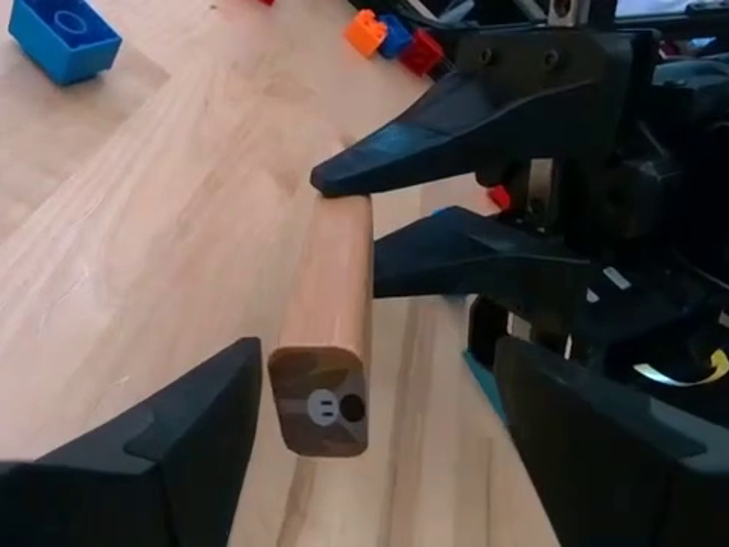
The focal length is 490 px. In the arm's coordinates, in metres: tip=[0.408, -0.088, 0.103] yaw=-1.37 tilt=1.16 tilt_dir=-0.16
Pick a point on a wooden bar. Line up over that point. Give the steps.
Wooden bar: at (328, 322)
Spot straight below the gripper: (168, 482)
Error right in the image: about -0.023 m (measured parallel to the ground, though from here the point appears right of the landing spot)
Error up in the image: about -0.006 m (measured parallel to the ground, though from here the point appears above the landing spot)
Image right, in the arm's axes = (cos(yaw), sin(yaw)) = (cos(-1.37), sin(-1.37)) = (0.199, -0.980)
Image up, in the arm's axes = (-sin(yaw), cos(yaw)) = (0.980, 0.199)
Move = error right * image right + error up * image up = -0.023 * (0.199, -0.980) + (-0.006) * (0.980, 0.199) = (-0.010, 0.021) m
Target = tip + move = (0.408, -0.088) + (-0.010, 0.021) = (0.398, -0.067) m
Distance to move = sqrt((-0.010)^2 + 0.021^2) = 0.023 m
Lined up to begin with (within 0.02 m)? 0.023 >= 0.02, so no
